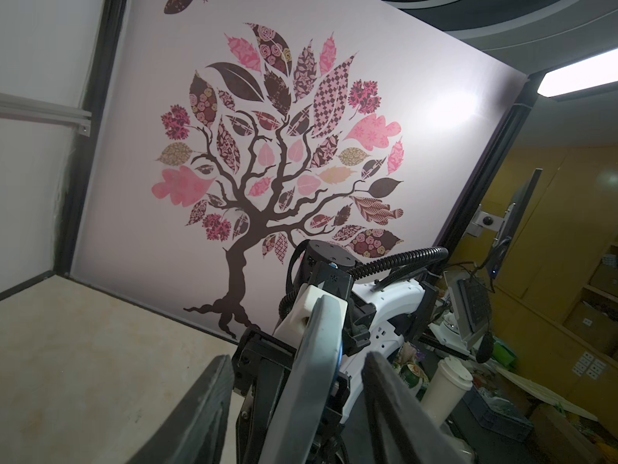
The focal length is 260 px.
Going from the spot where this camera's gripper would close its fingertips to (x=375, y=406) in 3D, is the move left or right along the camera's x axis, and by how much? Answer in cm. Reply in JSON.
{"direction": "right", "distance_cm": 2.7}

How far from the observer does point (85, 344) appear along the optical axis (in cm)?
56.7

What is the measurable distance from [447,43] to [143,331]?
3.417ft

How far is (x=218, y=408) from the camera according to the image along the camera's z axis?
2.81 inches

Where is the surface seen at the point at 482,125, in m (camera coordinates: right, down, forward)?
(0.461, -0.268, 0.707)

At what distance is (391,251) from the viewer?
0.787 m

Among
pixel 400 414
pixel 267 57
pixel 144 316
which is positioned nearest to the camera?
pixel 400 414

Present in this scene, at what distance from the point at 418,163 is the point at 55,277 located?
3.451ft

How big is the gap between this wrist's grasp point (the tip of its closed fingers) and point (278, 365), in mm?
127

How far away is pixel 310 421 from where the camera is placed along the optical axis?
9.6cm

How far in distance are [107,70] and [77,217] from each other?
0.395 m

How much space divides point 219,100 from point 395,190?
0.537 m

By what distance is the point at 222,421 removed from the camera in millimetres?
67

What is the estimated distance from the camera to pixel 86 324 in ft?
1.997

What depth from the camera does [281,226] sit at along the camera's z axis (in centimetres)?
75.8

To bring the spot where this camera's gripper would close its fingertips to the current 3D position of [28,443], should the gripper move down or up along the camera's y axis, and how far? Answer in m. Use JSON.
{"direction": "down", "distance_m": 0.262}

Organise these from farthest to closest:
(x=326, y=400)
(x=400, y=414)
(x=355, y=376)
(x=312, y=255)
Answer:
(x=355, y=376)
(x=312, y=255)
(x=326, y=400)
(x=400, y=414)

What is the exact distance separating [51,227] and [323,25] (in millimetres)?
904

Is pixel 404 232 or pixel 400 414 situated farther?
pixel 404 232

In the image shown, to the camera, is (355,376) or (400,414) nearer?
(400,414)

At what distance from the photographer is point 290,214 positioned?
75.1 centimetres

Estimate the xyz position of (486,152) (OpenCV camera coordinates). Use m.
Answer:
(0.480, -0.204, 0.722)

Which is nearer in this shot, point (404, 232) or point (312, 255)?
point (312, 255)

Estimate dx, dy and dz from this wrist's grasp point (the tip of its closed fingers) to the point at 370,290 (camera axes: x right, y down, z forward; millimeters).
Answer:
(103, 39, 325)

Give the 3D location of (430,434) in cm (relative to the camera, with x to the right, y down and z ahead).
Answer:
(3.0, 4.7, 6.8)

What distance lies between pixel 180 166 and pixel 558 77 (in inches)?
36.06

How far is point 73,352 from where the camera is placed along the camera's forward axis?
539 millimetres
